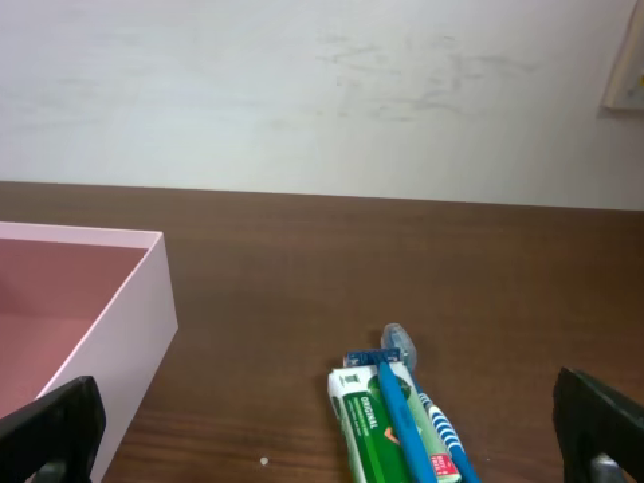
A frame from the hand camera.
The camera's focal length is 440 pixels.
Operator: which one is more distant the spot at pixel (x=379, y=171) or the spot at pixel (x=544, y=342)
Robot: the spot at pixel (x=379, y=171)
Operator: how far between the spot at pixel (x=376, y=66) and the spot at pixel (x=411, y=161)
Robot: 5.3 in
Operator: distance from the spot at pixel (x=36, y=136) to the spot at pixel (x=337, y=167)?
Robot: 16.8 in
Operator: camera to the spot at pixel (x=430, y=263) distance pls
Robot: 18.9 in
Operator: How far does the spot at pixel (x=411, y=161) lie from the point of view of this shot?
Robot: 23.7 in
